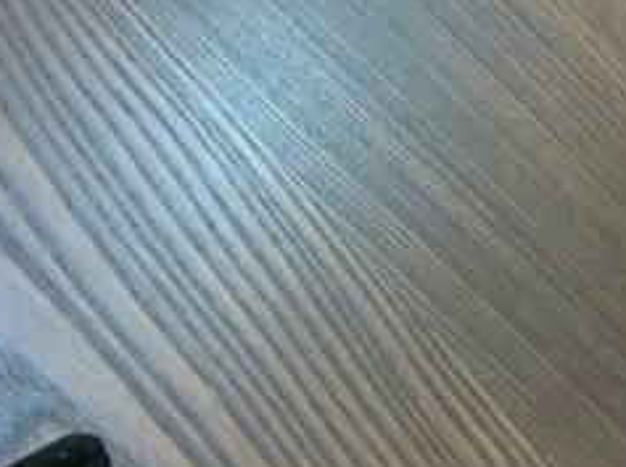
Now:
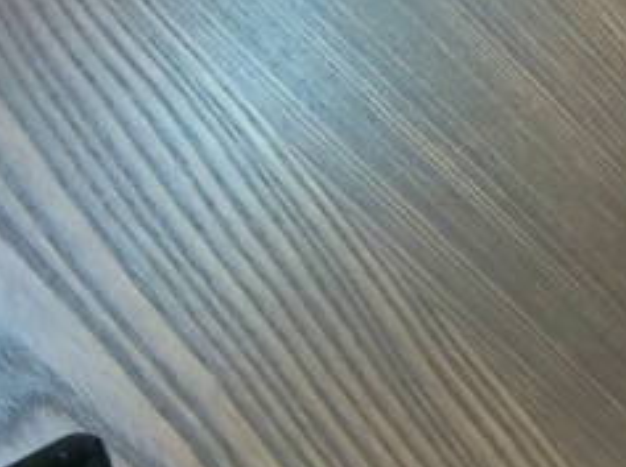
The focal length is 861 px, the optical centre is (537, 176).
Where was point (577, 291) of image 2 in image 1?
[564, 309]
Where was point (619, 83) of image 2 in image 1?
[603, 110]
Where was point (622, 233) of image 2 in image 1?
[607, 253]
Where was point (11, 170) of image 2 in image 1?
[20, 193]
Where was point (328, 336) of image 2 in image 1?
[325, 353]
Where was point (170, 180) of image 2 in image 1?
[173, 203]
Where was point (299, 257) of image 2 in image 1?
[297, 276]
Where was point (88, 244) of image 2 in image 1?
[93, 264]
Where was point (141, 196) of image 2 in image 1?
[145, 218]
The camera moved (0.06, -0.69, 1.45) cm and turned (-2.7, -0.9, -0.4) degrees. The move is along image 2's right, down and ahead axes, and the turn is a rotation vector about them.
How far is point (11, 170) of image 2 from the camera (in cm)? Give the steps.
Same point in image 1: (20, 193)
Lens distortion: small
Without the rotation = (20, 193) rotated by (2.7, 0.9, 0.4) degrees = (38, 149)
Parallax in x = 38 − 11 = 27 px
Pixels from centre = 38 − 537 = -499 px
Depth = (focal length × move right − pixels from centre × move ahead) / parallax = (861 × 0.06 − (-499) × 1.45) / 27 = (51.66 − (-723.55)) / 27 = 775.21 / 27 = 28.7 cm
